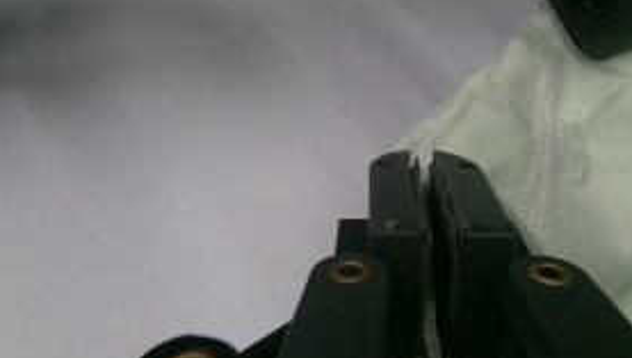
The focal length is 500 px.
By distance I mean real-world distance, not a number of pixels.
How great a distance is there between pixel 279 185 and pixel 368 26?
83 millimetres

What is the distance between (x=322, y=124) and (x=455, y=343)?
0.12 meters

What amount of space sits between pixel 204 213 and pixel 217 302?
0.109 feet

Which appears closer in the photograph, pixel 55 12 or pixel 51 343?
pixel 51 343

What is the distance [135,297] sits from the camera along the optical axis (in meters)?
0.17

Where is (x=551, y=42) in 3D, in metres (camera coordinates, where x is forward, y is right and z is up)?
(0.102, 0.051, 0.030)

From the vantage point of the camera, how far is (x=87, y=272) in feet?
0.58

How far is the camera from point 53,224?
19.1cm

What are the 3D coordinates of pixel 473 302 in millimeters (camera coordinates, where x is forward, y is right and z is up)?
(70, 23, -18)

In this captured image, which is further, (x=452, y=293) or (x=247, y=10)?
(x=247, y=10)

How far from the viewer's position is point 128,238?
0.594ft

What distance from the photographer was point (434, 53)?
0.633 ft

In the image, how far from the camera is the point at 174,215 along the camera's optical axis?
182mm

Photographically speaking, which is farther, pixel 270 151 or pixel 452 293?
pixel 270 151

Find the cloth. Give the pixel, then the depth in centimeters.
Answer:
(619, 156), 8.9 centimeters

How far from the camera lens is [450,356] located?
74 mm

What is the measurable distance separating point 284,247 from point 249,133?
50 millimetres

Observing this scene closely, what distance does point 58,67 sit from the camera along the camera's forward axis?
0.23 meters
